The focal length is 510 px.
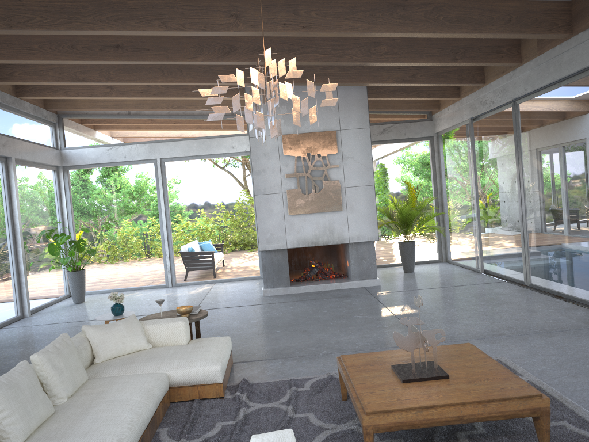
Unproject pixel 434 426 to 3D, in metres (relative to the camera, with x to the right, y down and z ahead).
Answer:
(0.77, 1.13, 2.80)

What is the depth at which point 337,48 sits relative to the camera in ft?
22.2

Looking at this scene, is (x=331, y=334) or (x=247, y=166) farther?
(x=247, y=166)

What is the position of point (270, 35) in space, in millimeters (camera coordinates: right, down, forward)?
(-272, -2062, 5670)

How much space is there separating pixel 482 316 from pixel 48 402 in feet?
15.5

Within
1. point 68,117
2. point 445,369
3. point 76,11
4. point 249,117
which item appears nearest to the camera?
point 249,117

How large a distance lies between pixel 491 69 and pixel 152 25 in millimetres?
5091

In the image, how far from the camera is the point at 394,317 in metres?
6.36

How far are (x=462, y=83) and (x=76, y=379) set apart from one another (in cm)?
692

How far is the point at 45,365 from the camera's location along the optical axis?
134 inches

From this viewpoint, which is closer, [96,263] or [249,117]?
[249,117]

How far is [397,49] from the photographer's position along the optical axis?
6.80m

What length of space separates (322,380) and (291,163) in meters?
4.89

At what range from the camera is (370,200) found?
28.4 ft

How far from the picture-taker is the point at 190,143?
1055 centimetres

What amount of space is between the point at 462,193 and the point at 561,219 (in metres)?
3.14

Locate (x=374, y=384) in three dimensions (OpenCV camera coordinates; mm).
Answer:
(500, 1023, 3201)

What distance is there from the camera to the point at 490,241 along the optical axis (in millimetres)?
8750

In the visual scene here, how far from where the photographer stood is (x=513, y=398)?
2.83 meters

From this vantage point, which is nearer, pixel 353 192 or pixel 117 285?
pixel 353 192

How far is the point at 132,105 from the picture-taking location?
9.97 metres

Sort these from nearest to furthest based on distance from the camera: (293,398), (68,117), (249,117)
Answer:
(249,117) < (293,398) < (68,117)

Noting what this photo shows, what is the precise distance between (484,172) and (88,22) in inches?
257
